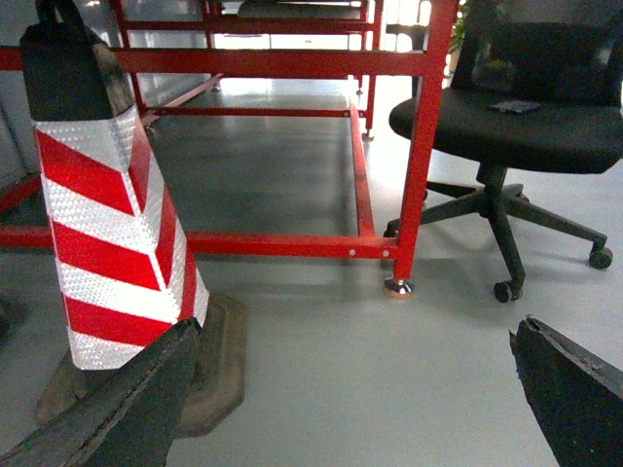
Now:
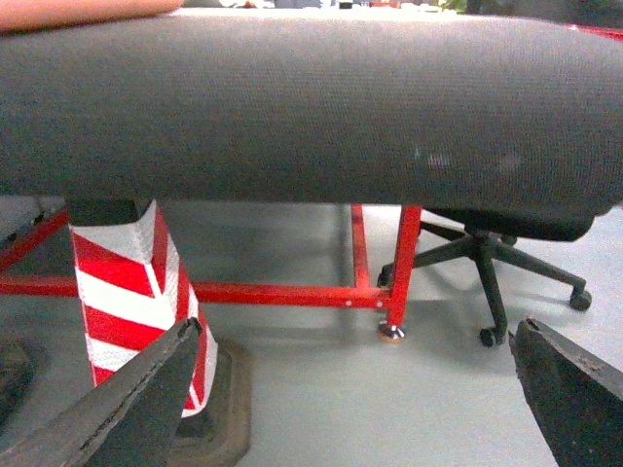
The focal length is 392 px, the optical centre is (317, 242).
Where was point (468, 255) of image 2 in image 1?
[480, 211]
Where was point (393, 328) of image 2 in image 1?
[400, 282]
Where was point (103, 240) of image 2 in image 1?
[73, 141]
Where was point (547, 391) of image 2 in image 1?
on the gripper
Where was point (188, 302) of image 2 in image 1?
[174, 235]
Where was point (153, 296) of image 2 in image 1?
[131, 212]
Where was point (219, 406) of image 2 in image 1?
[209, 356]
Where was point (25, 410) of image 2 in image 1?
out of view
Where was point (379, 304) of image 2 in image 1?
[385, 253]
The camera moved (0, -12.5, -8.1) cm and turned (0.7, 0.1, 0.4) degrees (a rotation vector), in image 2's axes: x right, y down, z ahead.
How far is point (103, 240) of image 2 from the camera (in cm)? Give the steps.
Same point in image 1: (73, 141)
Lens distortion: small
With the camera's turn undone = (73, 141) rotated by (-0.7, -0.1, -0.4) degrees = (72, 148)
Parallax in y = 148 - 240 = -92 px
Pixels from centre = 148 - 242 = -94 px
Depth = (focal length * move down - pixels from centre * move ahead) / parallax = (392 * (-12.5) - (-94) * (-8.1)) / (-92) = (-4900 - 761.4) / (-92) = -5661.4 / (-92) = 61.5 cm
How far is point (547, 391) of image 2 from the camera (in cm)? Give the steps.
Same point in image 1: it moves with the camera, so can't triangulate
Estimated depth: about 8.6 cm
